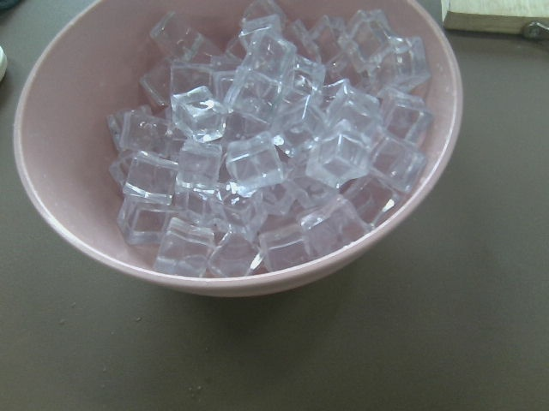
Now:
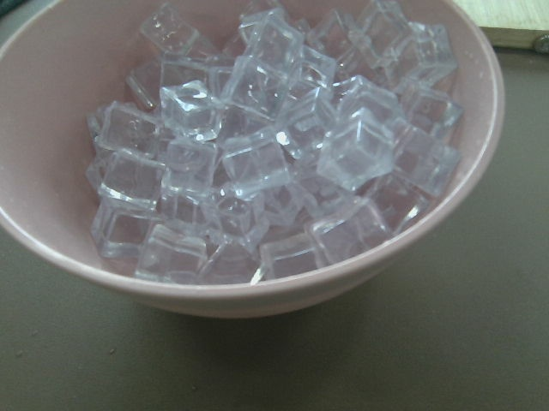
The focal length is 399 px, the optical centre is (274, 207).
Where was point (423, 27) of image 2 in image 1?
[401, 40]
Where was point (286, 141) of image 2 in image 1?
[282, 142]
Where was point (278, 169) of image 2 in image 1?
[274, 170]
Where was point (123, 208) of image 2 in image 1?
[144, 203]
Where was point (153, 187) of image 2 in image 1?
[168, 184]
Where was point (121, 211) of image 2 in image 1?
[142, 207]
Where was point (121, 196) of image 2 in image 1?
[141, 191]
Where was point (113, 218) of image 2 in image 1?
[136, 213]
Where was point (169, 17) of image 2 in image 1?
[176, 25]
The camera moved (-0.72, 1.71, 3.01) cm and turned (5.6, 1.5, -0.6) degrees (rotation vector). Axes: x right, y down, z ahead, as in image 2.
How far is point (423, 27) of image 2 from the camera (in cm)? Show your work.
In image 1: (401, 40)
Lens distortion: small
Without the rotation = (401, 40) rotated by (-5.6, -1.5, 0.6) degrees = (387, 86)
Shift in y = 86 − 27 = 59 px
Pixels from centre = 86 − 207 = -121 px
Depth = (focal length × move down − pixels from centre × move ahead) / shift = (399 × 1.71 − (-121) × 3.01) / 59 = (682.29 − (-364.21)) / 59 = 1046.5 / 59 = 17.7 cm
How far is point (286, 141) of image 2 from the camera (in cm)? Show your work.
In image 1: (282, 142)
Lens distortion: small
Without the rotation = (282, 142) rotated by (-5.6, -1.5, 0.6) degrees = (272, 182)
Shift in y = 182 − 141 = 41 px
Pixels from centre = 182 − 207 = -25 px
Depth = (focal length × move down − pixels from centre × move ahead) / shift = (399 × 1.71 − (-25) × 3.01) / 41 = (682.29 − (-75.25)) / 41 = 757.54 / 41 = 18.5 cm
